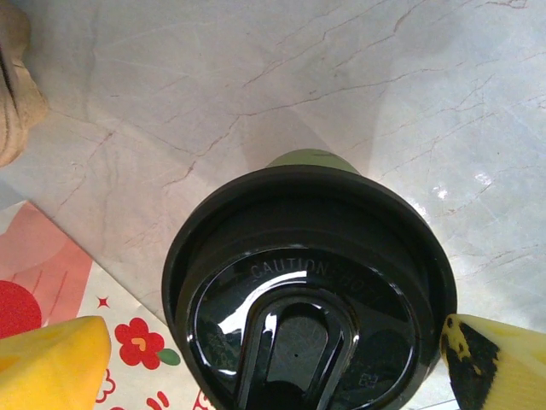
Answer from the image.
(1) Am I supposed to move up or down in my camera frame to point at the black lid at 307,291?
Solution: up
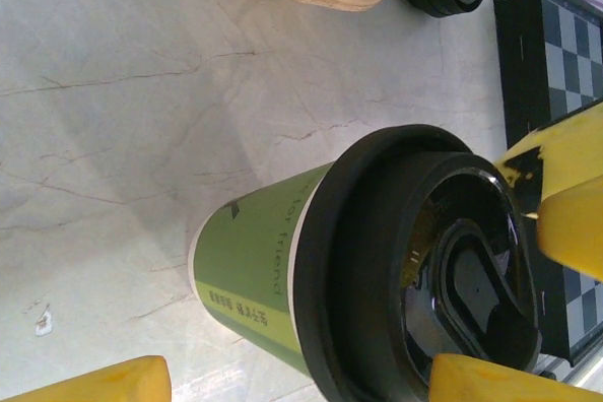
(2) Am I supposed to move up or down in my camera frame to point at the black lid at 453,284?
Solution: up
